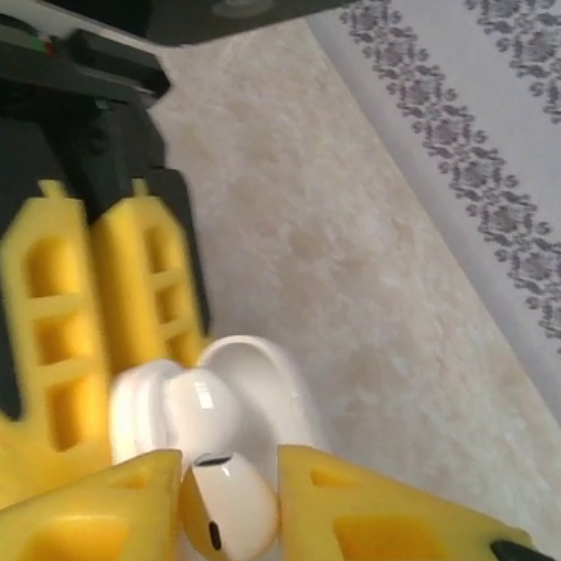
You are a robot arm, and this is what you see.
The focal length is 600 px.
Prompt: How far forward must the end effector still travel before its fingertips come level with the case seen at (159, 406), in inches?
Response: 0.3 in

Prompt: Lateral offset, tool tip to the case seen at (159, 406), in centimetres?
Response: left 1.2 cm

